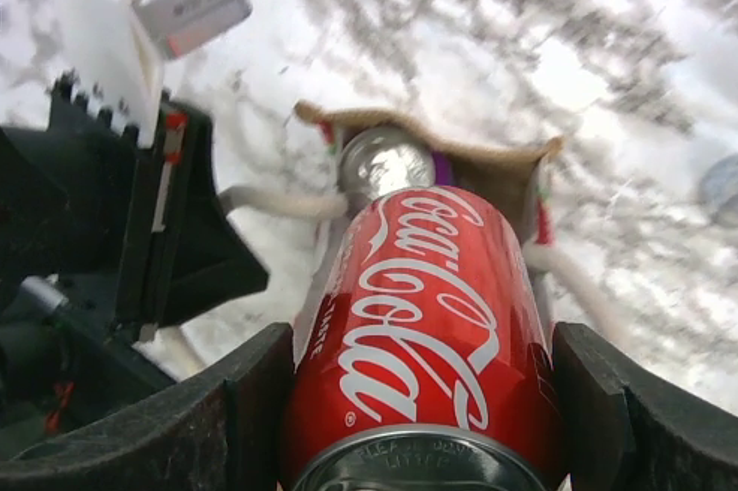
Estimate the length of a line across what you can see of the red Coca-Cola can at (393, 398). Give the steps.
Actual size ≈ 5.4 cm
Edge pixels: (291, 398), (554, 398)
Size in pixels = 554 − 291 = 263 px
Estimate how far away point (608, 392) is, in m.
0.099
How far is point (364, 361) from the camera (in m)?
0.115
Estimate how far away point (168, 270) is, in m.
0.239
